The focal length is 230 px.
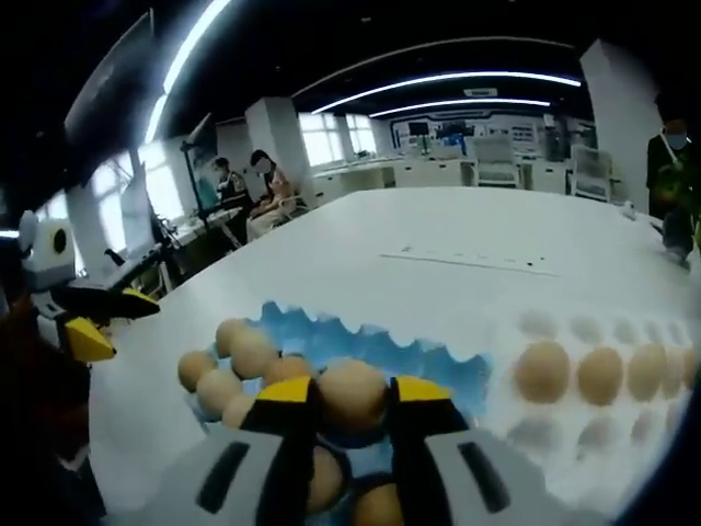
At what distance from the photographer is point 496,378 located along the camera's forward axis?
0.366 ft

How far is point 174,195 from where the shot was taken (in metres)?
3.02

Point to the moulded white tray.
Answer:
(548, 427)

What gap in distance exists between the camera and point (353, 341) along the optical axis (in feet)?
0.61

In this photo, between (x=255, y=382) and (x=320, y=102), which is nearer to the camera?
(x=255, y=382)

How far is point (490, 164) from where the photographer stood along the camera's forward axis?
1.78 meters

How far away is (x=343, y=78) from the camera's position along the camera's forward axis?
10.642 feet

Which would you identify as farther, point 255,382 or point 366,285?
point 366,285

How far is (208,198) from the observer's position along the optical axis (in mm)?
1395

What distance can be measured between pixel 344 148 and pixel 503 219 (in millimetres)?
6146

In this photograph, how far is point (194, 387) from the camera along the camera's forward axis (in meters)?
0.14

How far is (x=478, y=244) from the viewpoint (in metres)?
0.34

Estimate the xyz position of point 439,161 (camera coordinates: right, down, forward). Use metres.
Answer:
(0.895, -1.142, 2.085)

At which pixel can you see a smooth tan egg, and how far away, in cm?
(351, 391), 10.0 cm

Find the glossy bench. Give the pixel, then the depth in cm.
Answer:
[329,281], 33.4 cm

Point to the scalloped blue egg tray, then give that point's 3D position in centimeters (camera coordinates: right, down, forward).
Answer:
[378, 346], at (1.9, 5.9, 17.1)

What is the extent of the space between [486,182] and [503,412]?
93.49 inches

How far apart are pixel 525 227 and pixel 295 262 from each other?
465mm

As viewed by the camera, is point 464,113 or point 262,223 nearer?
point 262,223

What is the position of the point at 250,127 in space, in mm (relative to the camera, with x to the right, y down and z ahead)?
(-2002, -2774, 3481)

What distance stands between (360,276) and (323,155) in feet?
18.67
